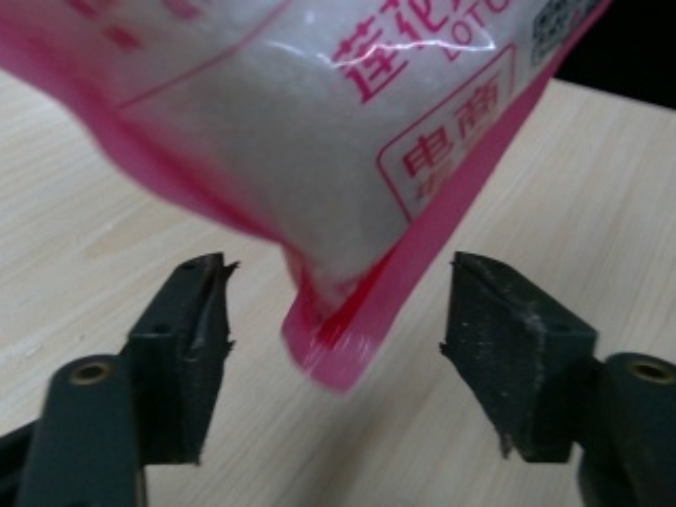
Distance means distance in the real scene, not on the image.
From pixel (664, 167), how far is pixel (273, 355)?
=> 21.2 centimetres
Taking pixel (455, 415) as the closer one, how much farther is pixel (664, 167)?
=> 9.8 centimetres
How far away from the viewer does pixel (389, 453) sit?
=> 12.5 centimetres
Distance between pixel (389, 453) and pixel (455, 415) please
=> 2.3 centimetres
Say the depth of pixel (273, 355).
=> 14.3 centimetres
Is the separation between pixel (282, 406) and the camera under 20 centimetres?
=> Yes
I want to know how far pixel (425, 474) is from the camera.
=> 12.2 centimetres
Check whether the distance from the camera to pixel (178, 404) is below 3 centimetres.
=> No
